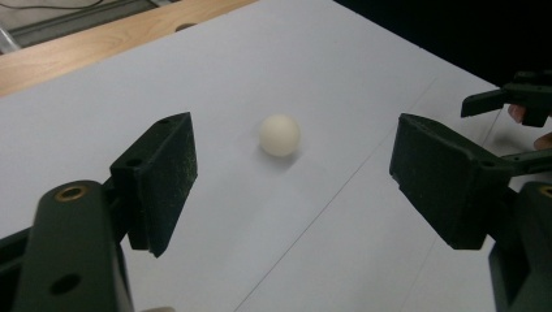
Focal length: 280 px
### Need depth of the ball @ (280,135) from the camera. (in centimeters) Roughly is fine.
Its depth is about 26 cm.

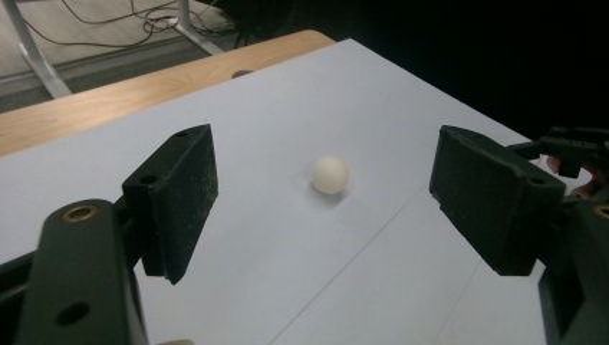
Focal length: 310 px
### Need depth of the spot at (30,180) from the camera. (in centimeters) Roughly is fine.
Its depth is about 29 cm.

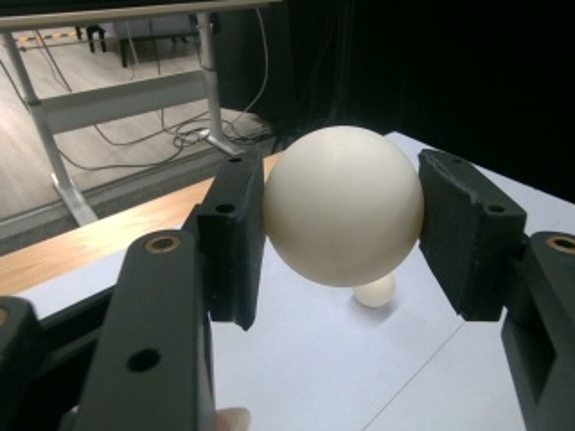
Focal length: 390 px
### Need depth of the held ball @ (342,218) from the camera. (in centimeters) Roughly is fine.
Its depth is about 10 cm.

